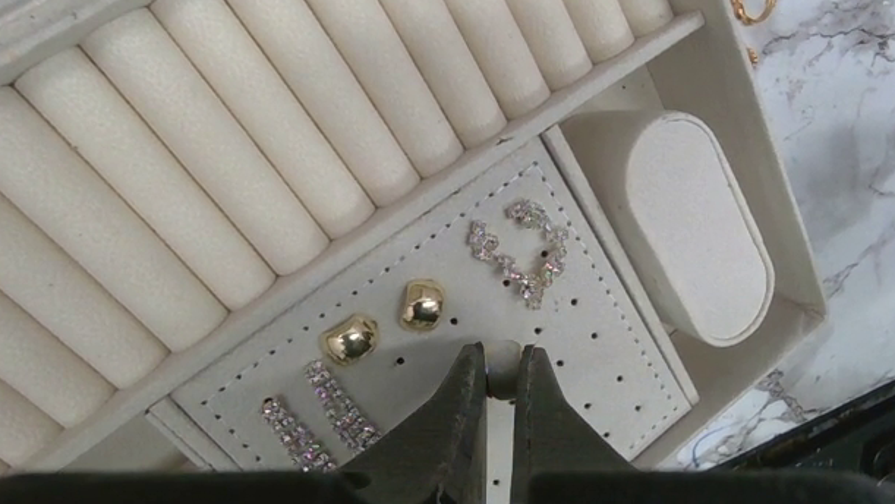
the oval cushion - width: 3.6 cm
